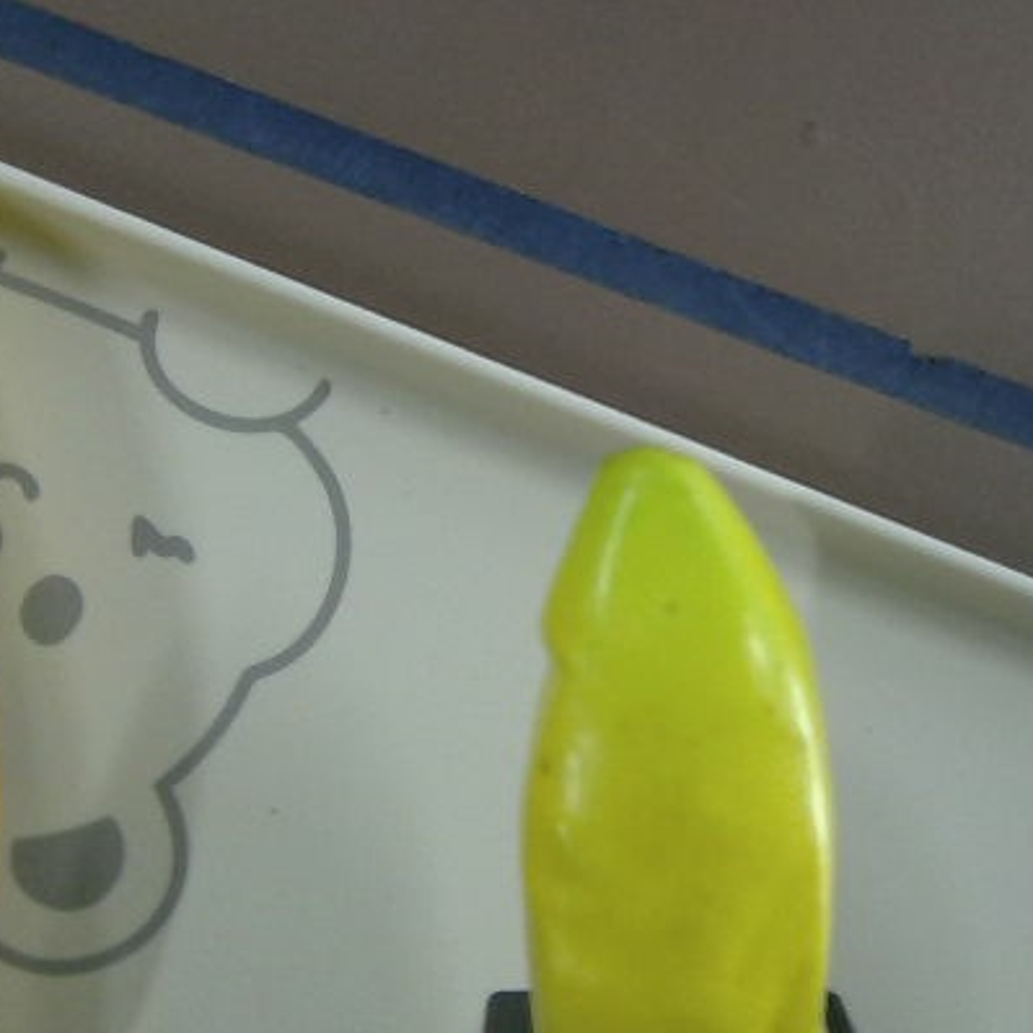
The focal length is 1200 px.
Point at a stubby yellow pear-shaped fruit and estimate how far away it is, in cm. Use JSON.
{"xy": [677, 801], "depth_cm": 13.0}
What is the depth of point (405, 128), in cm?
19.8
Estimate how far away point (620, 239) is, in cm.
19.9
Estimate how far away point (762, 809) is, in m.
0.13
